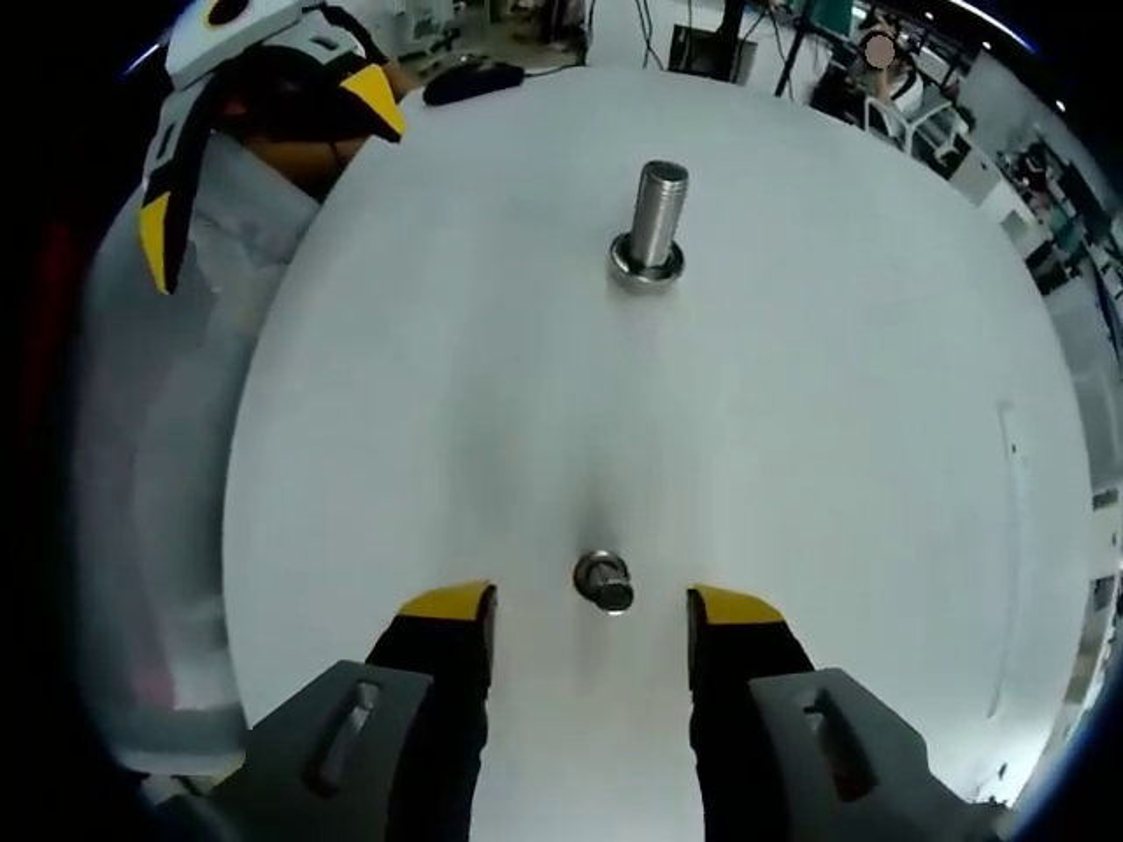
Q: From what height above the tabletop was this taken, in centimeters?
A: Approximately 14.6 cm
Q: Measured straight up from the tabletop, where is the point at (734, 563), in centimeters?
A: Approximately 0.0 cm
